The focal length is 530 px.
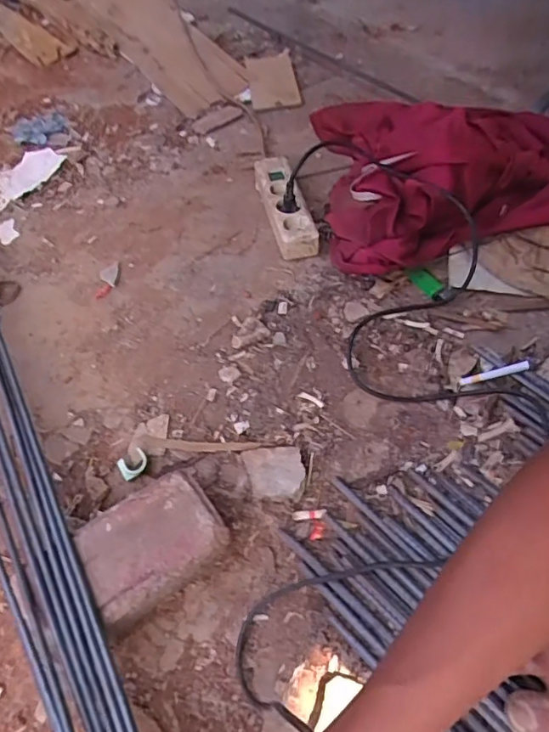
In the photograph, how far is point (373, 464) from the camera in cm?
60.6

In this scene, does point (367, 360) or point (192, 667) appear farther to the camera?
point (367, 360)

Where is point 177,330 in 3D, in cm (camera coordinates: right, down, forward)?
(-13.2, -4.8, 71.4)

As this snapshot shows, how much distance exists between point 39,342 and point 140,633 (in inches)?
15.72

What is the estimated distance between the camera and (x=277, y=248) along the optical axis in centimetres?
77.1

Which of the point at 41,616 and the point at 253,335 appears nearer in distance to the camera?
the point at 41,616

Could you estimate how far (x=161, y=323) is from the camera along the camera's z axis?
0.722 metres

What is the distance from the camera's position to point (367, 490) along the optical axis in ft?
1.926

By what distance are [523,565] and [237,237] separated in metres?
0.639

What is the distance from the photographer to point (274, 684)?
486 mm

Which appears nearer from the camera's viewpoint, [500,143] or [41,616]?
[41,616]

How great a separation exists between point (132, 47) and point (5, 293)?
0.659 meters

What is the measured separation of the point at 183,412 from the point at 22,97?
0.797 meters

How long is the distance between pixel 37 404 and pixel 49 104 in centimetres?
68.5

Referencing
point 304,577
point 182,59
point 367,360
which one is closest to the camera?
point 304,577

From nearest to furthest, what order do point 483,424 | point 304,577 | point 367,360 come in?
point 304,577 → point 483,424 → point 367,360

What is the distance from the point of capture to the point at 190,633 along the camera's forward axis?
52.1 centimetres

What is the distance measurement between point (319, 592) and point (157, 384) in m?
0.317

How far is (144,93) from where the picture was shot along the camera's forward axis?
3.363ft

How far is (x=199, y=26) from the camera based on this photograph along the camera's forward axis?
3.694ft

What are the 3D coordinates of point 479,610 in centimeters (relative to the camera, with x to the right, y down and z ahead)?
(10.2, 12.2, 26.3)

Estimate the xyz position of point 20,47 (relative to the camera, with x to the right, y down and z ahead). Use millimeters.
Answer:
(-535, -673, 1114)

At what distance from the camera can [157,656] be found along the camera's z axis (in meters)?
0.512
